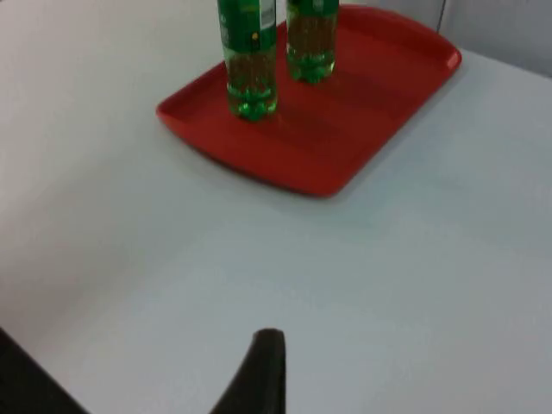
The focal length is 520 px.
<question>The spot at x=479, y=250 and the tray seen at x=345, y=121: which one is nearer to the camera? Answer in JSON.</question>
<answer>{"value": "spot at x=479, y=250"}</answer>
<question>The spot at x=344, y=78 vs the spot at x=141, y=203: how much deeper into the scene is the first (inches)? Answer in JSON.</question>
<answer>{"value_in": 5.8}</answer>
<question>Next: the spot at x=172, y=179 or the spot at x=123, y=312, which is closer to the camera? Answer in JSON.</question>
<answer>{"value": "spot at x=123, y=312"}</answer>
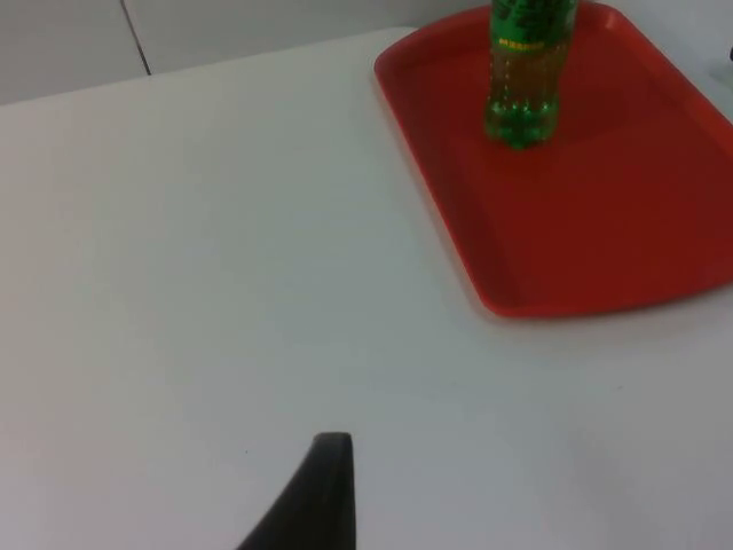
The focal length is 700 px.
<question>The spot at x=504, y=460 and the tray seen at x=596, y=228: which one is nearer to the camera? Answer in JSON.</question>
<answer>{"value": "spot at x=504, y=460"}</answer>
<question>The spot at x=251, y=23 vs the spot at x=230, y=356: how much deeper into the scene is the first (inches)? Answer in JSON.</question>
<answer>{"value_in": 8.3}</answer>
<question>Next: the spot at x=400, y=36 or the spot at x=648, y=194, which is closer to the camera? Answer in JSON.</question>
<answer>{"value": "spot at x=648, y=194"}</answer>
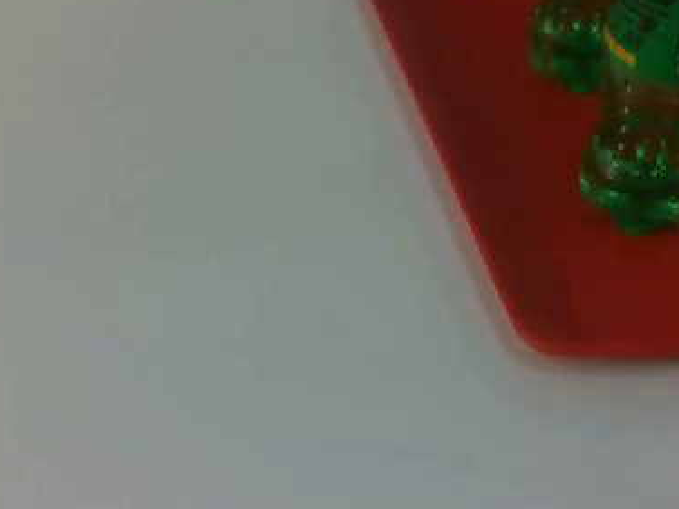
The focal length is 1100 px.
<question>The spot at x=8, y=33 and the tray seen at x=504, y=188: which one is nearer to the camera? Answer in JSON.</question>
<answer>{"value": "tray seen at x=504, y=188"}</answer>
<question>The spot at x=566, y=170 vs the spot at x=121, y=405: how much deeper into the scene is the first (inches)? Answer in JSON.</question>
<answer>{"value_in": 3.2}</answer>
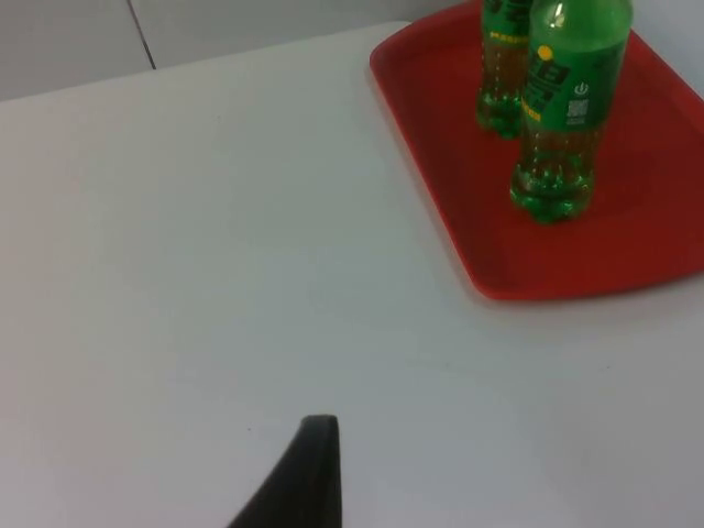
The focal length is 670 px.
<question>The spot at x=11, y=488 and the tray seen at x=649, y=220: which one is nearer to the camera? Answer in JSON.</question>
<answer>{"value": "spot at x=11, y=488"}</answer>
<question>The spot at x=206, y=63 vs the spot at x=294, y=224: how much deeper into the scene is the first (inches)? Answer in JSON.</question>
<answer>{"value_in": 6.7}</answer>
